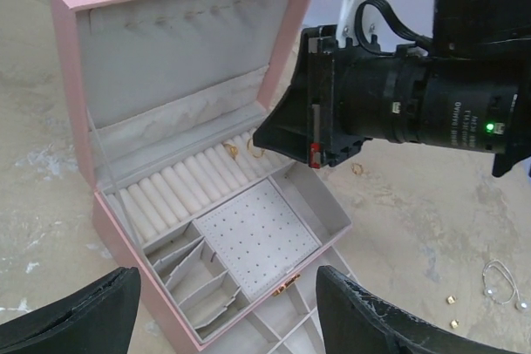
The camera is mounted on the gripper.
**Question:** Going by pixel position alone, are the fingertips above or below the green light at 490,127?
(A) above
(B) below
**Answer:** B

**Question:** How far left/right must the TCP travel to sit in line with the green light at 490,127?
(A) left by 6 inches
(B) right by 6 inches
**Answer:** B

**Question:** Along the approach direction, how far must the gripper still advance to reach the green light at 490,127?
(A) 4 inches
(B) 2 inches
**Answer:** A

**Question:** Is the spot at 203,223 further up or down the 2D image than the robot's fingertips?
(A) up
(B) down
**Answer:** A

